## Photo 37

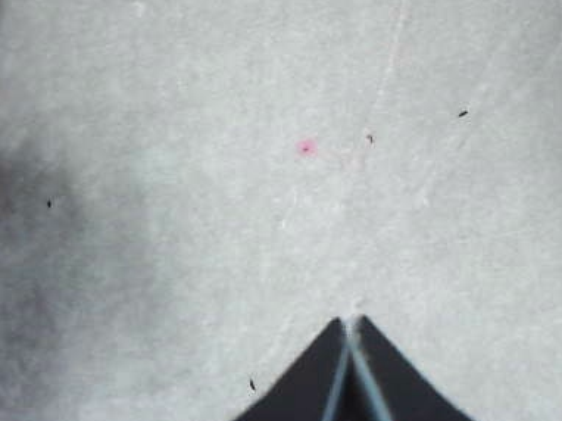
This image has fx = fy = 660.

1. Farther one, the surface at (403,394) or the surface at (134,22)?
the surface at (134,22)
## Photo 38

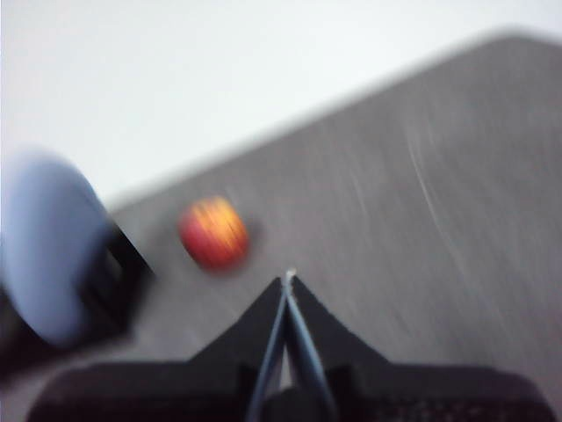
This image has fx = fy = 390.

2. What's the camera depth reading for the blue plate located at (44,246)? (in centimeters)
37.3 cm
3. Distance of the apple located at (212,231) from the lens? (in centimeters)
43.6 cm
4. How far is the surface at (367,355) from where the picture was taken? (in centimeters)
8.3 cm
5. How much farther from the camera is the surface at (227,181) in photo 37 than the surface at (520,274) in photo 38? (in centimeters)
7.1 cm
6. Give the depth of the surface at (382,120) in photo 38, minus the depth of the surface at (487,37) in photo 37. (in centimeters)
28.9 cm
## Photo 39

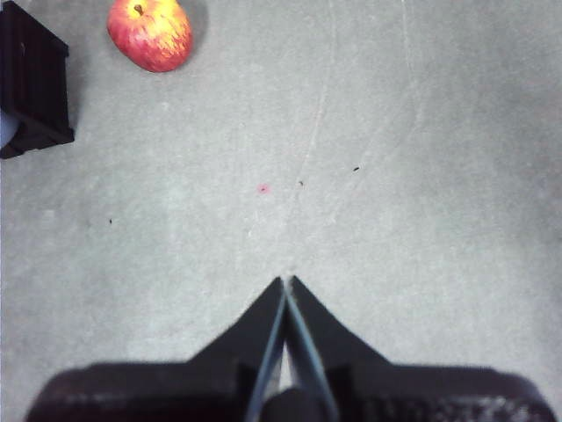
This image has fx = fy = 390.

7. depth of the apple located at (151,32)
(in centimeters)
35.7 cm
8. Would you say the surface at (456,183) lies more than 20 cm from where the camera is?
yep
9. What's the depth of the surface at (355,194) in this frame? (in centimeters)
35.9 cm
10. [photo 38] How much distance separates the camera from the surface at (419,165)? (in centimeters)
49.5 cm
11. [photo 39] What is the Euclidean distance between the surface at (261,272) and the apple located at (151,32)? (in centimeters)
23.8 cm
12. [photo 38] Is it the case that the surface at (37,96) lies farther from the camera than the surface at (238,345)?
yep
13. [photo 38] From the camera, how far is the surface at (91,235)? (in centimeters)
44.9 cm
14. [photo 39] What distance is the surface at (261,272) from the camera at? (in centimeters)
36.1 cm
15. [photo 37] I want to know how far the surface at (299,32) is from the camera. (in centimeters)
38.5 cm
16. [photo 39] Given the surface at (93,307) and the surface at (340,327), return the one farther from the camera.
the surface at (93,307)
